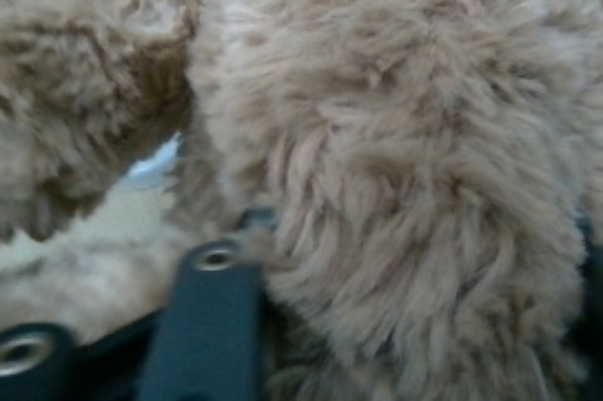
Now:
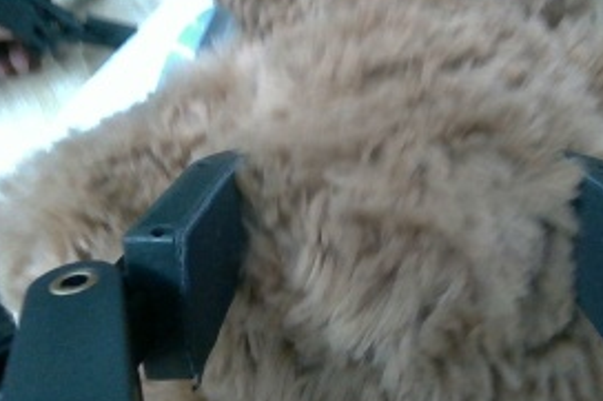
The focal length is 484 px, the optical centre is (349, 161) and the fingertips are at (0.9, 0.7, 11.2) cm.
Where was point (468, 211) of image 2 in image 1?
[463, 93]
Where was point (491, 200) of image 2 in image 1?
[487, 77]
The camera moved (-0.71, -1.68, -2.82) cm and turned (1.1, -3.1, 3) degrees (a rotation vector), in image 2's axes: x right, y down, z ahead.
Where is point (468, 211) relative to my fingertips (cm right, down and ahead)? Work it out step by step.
Same point in image 1: (463, 93)
Lens distortion: small
Corrected for the turn = (463, 93) rotated by (-1.1, 3.1, -3) degrees = (487, 95)
Disparity in y = 95 − 211 = -116 px
Pixels from centre = 95 − 161 = -66 px
Depth = (focal length × move down − pixels from centre × move ahead) / disparity = (484 × (-1.68) − (-66) × (-2.82)) / (-116) = (-813.12 − 186.12) / (-116) = -999.24 / (-116) = 8.6 cm
Right of the camera = (x − centre x) × depth / focal length = (468 − 349) × 8.6 / 484 = 2.1 cm
Down from the camera = (y − centre y) × depth / focal length = (211 − 161) × 8.6 / 484 = 0.9 cm
From the fingertips = (right, down, depth) − fingertips = (2.1, 0.9, 8.6) − (0.9, 0.7, 11.2) = (1.2, 0.2, -2.6) cm
Between the fingers? maybe
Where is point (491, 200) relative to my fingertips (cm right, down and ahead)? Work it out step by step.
Same point in image 1: (487, 77)
Lens distortion: small
Corrected for the turn = (487, 77) rotated by (-1.1, 3.1, -3) degrees = (511, 77)
Disparity in y = 77 − 200 = -123 px
Pixels from centre = 77 − 161 = -84 px
Depth = (focal length × move down − pixels from centre × move ahead) / disparity = (484 × (-1.68) − (-84) × (-2.82)) / (-123) = (-813.12 − 236.88) / (-123) = -1050 / (-123) = 8.5 cm
Right of the camera = (x − centre x) × depth / focal length = (491 − 349) × 8.5 / 484 = 2.5 cm
Down from the camera = (y − centre y) × depth / focal length = (200 − 161) × 8.5 / 484 = 0.7 cm
From the fingertips = (right, down, depth) − fingertips = (2.5, 0.7, 8.5) − (0.9, 0.7, 11.2) = (1.6, 0.0, -2.7) cm
Between the fingers? maybe
